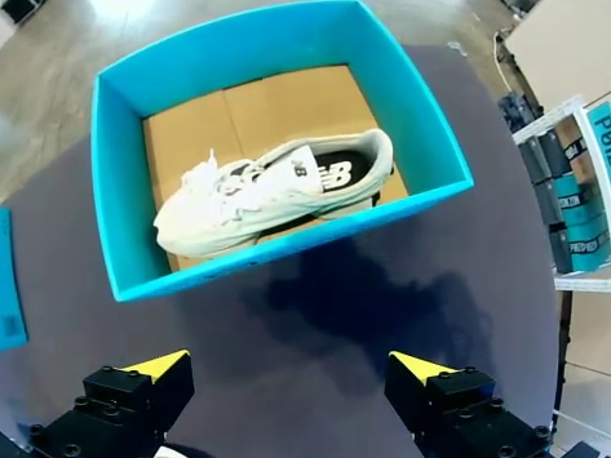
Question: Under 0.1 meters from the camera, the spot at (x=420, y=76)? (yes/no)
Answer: No.

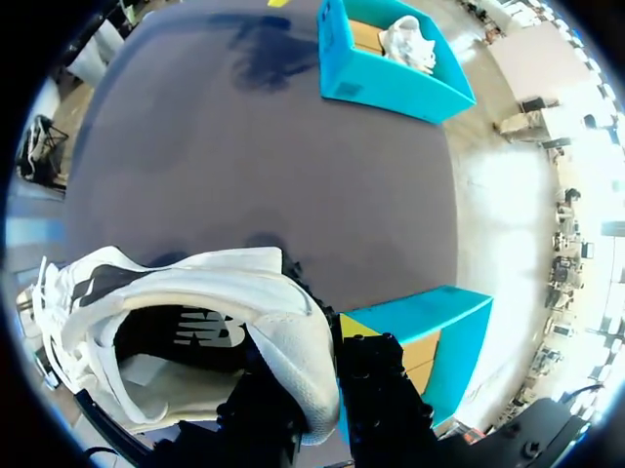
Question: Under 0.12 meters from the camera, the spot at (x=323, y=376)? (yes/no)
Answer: Yes.

